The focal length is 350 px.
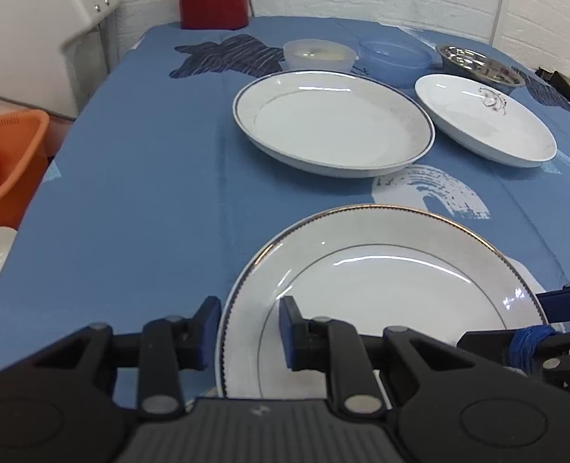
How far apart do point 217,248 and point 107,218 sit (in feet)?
0.289

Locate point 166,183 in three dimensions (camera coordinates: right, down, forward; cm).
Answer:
(-9.2, -3.7, 25.7)

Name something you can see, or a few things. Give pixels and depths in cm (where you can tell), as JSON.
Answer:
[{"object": "white appliance", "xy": [11, 18], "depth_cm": 35.2}, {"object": "flower-patterned plate", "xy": [485, 120], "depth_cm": 36.6}, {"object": "clear bowl", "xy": [317, 55]}, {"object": "blue-rimmed plate", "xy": [331, 125], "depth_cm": 31.3}, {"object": "blue bowl", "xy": [394, 57]}, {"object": "steel bowl", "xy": [480, 68]}]

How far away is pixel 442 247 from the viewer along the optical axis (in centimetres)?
19.6

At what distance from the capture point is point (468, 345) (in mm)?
154

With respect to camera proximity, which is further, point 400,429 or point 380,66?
point 380,66

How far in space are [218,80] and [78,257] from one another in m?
0.285

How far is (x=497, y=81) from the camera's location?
1.199 feet

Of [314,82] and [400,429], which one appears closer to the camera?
[400,429]

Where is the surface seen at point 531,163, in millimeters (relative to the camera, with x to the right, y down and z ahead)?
(242, -63, 272)

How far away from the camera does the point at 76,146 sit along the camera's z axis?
29.1 cm

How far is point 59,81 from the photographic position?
1.551ft

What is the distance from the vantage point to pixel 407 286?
0.622 ft

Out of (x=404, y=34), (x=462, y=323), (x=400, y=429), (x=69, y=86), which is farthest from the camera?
(x=404, y=34)

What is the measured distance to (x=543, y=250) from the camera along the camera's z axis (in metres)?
0.232

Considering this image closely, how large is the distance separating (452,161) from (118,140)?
1.061 ft

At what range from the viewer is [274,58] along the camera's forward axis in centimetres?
45.8

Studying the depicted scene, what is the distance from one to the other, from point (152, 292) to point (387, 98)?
0.290m
